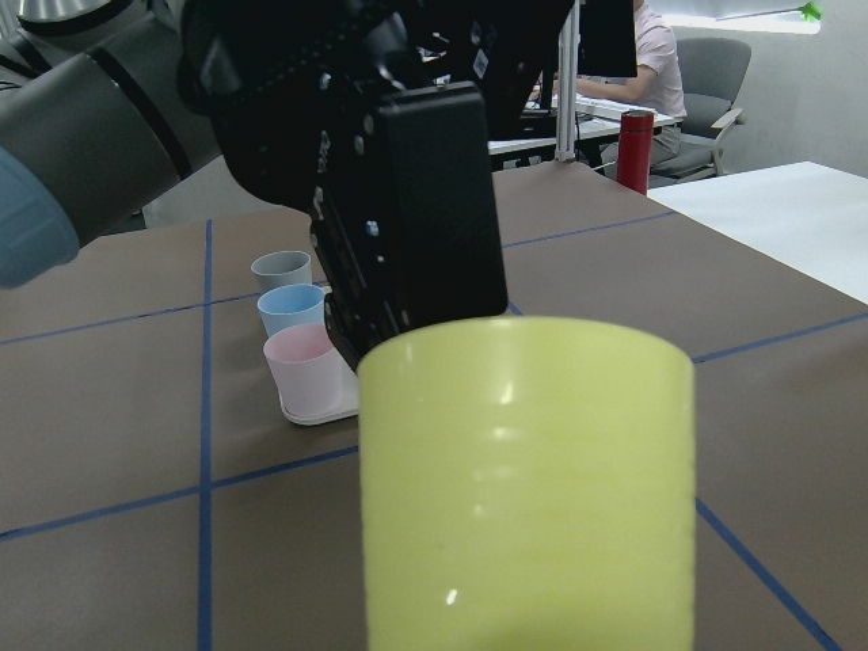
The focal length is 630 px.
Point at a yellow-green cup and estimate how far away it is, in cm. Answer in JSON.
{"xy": [525, 444], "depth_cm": 11.1}
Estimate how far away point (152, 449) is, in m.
0.64
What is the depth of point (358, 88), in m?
0.18
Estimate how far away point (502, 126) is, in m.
0.27
